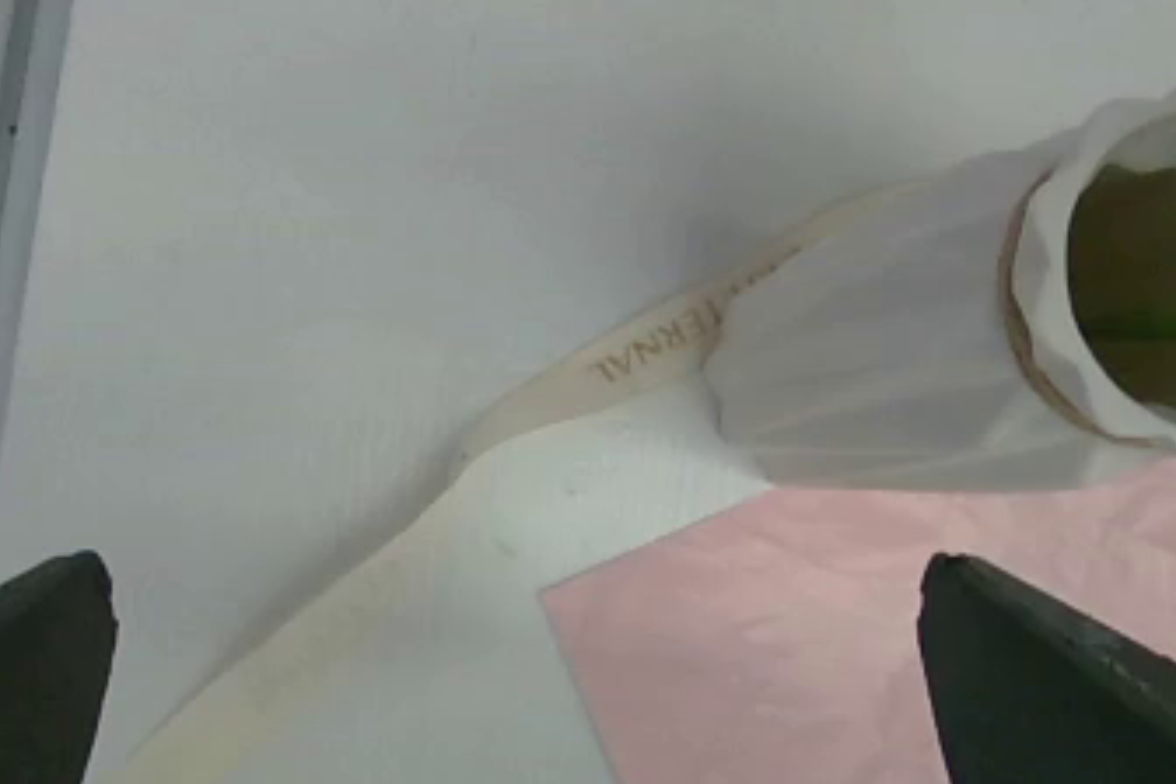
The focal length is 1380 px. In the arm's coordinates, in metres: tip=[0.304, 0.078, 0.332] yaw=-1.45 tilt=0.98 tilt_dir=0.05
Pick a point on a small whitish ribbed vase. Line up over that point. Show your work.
Small whitish ribbed vase: pixel (911, 355)
Where the gripper would land: (425, 562)
Offset right in the image: about 0.098 m
Offset up in the image: about 0.045 m
Image right, in the arm's axes = (cos(yaw), sin(yaw)) = (cos(-1.45), sin(-1.45)) = (0.121, -0.993)
Image up, in the arm's axes = (-sin(yaw), cos(yaw)) = (0.993, 0.121)
Move = offset right * image right + offset up * image up = 0.098 * (0.121, -0.993) + 0.045 * (0.993, 0.121) = (0.057, -0.092) m
Target = tip + move = (0.304, 0.078) + (0.057, -0.092) = (0.361, -0.014) m
Distance to move = sqrt(0.057^2 + (-0.092)^2) = 0.108 m
Lined up to begin with (within 0.02 m)? 0.108 >= 0.02, so no
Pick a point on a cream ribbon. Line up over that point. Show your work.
Cream ribbon: pixel (663, 344)
Where the gripper would land: (425, 562)
Offset right in the image: about 0.081 m
Offset up in the image: about 0.075 m
Image right, in the arm's axes = (cos(yaw), sin(yaw)) = (cos(-1.45), sin(-1.45)) = (0.121, -0.993)
Image up, in the arm's axes = (-sin(yaw), cos(yaw)) = (0.993, 0.121)
Move = offset right * image right + offset up * image up = 0.081 * (0.121, -0.993) + 0.075 * (0.993, 0.121) = (0.084, -0.071) m
Target = tip + move = (0.304, 0.078) + (0.084, -0.071) = (0.388, 0.007) m
Distance to move = sqrt(0.084^2 + (-0.071)^2) = 0.110 m
Lined up to begin with (within 0.02 m)? 0.110 >= 0.02, so no
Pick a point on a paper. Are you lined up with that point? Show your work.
Paper: pixel (747, 670)
Where the gripper would land: (425, 562)
Offset right in the image: about 0.110 m
Offset up in the image: about -0.037 m
Image right, in the arm's axes = (cos(yaw), sin(yaw)) = (cos(-1.45), sin(-1.45)) = (0.121, -0.993)
Image up, in the arm's axes = (-sin(yaw), cos(yaw)) = (0.993, 0.121)
Move = offset right * image right + offset up * image up = 0.110 * (0.121, -0.993) + (-0.037) * (0.993, 0.121) = (-0.023, -0.114) m
Target = tip + move = (0.304, 0.078) + (-0.023, -0.114) = (0.281, -0.036) m
Distance to move = sqrt((-0.023)^2 + (-0.114)^2) = 0.116 m
Lined up (within 0.02 m)? 0.116 >= 0.02, so no
